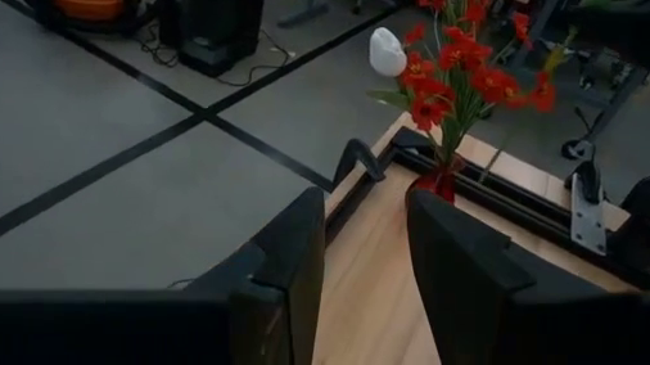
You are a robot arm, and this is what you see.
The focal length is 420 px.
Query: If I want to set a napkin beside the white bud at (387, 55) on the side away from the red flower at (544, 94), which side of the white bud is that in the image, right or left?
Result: left
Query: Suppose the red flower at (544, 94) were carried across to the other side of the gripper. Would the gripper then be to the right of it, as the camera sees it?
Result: yes
